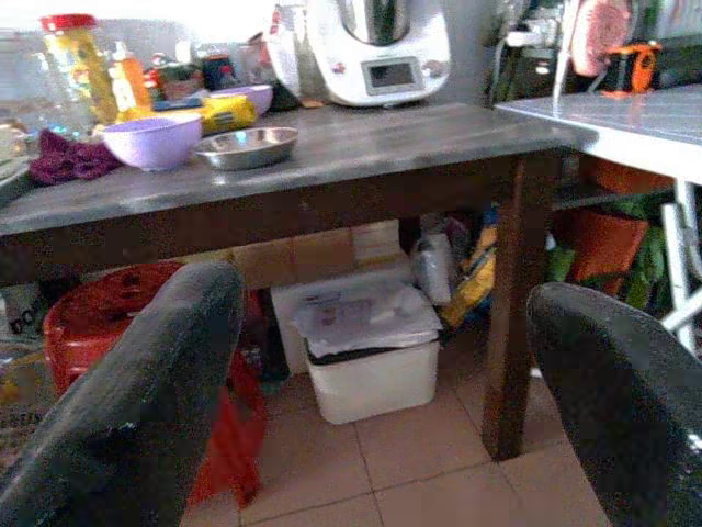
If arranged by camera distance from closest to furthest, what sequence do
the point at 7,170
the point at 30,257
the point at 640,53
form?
the point at 30,257 → the point at 7,170 → the point at 640,53

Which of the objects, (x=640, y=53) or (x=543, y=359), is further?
(x=640, y=53)

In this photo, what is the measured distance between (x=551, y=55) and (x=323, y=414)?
97.1cm

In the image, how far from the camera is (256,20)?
3.525ft

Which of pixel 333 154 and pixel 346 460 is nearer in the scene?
pixel 333 154

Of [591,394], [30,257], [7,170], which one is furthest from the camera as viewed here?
[7,170]

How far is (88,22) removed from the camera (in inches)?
37.52

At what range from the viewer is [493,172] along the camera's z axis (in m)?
0.630

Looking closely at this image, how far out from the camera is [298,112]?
1.007 m

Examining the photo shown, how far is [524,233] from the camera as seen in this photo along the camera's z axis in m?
0.704

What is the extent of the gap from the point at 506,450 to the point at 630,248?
0.588 m

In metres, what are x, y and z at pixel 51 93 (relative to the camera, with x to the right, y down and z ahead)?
(-0.694, -0.380, 1.005)

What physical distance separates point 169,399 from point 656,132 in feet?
2.324

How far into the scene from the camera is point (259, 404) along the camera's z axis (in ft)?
3.599

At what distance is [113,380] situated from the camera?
61 mm

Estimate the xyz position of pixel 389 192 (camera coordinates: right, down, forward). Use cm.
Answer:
(4.9, -9.3, 61.1)

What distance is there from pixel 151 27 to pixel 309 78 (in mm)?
383

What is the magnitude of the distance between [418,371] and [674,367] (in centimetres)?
103.1

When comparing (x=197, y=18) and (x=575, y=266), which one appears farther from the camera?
(x=575, y=266)

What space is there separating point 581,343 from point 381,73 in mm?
933

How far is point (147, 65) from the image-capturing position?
3.504 feet

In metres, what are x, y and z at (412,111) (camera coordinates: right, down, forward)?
(0.116, -0.296, 0.880)

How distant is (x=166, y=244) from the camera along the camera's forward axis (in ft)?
1.892
